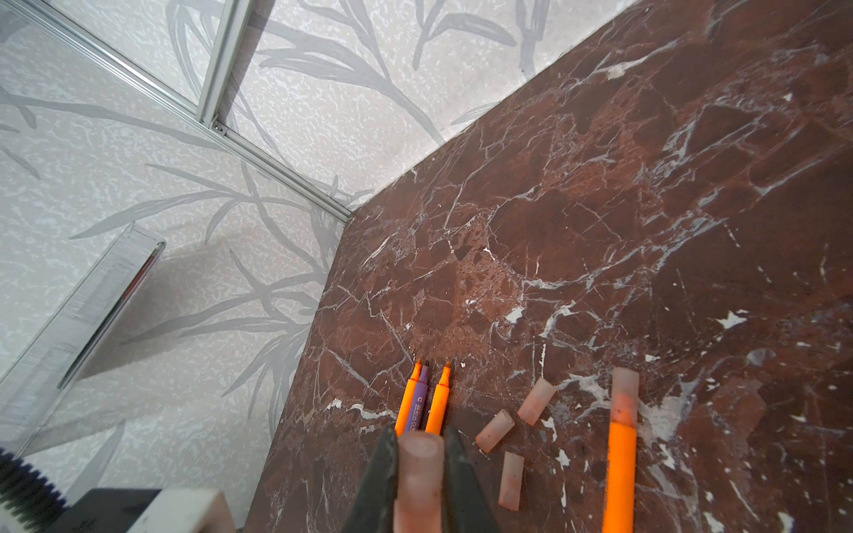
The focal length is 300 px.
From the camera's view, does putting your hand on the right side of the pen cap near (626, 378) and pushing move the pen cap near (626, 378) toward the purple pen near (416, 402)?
yes
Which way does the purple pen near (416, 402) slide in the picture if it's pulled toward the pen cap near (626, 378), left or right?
right
